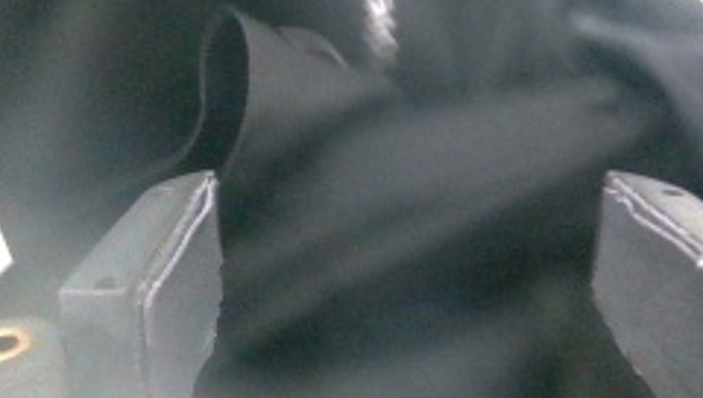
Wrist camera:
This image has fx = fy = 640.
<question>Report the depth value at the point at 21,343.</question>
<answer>Approx. 6.4 centimetres</answer>
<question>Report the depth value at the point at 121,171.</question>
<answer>Approx. 14.5 centimetres</answer>
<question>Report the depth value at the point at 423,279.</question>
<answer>Approx. 12.1 centimetres</answer>
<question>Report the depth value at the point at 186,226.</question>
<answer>Approx. 8.0 centimetres</answer>
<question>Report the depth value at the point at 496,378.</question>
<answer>Approx. 11.6 centimetres</answer>
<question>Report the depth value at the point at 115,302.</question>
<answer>Approx. 6.4 centimetres</answer>
